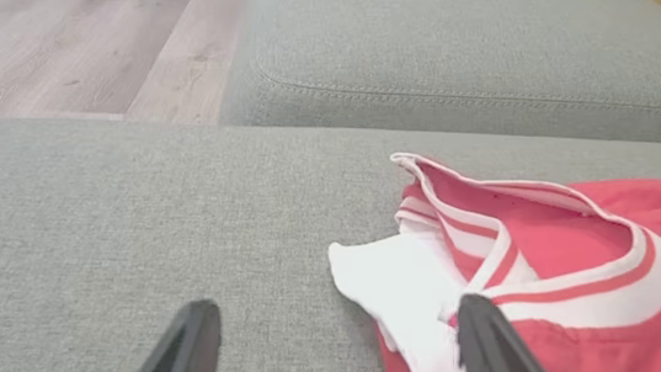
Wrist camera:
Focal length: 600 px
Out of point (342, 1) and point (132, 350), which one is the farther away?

Point (342, 1).

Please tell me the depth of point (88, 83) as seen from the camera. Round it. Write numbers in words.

One hundred thirty-five centimetres.

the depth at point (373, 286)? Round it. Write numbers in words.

Twenty-two centimetres.

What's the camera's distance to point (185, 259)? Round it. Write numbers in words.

Twenty-six centimetres.

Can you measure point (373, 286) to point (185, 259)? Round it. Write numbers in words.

Nine centimetres.

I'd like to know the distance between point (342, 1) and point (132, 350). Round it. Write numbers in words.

Fifty-two centimetres.

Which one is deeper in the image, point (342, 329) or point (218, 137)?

Point (218, 137).

